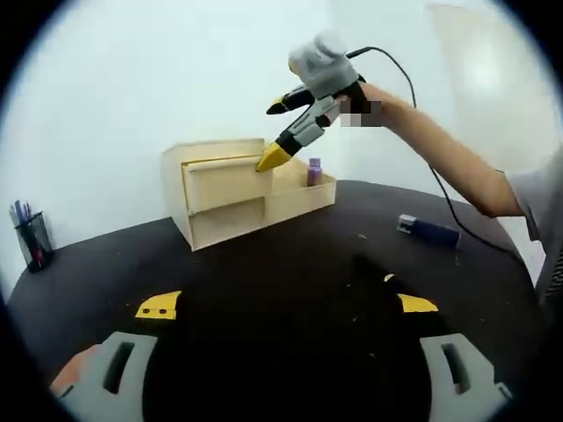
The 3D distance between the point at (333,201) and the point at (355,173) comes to 42 centimeters.
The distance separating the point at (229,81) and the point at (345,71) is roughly 36 centimeters.
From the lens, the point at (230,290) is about 17 centimeters away.
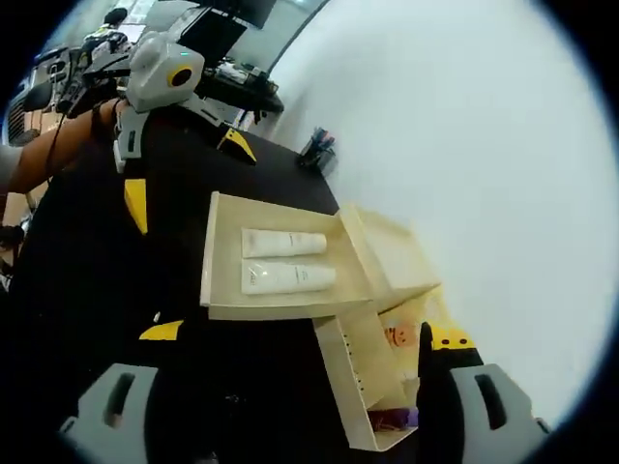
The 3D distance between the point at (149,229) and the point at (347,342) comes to 35 centimeters.
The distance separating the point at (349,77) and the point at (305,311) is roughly 86 centimeters.
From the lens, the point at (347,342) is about 30 centimeters away.
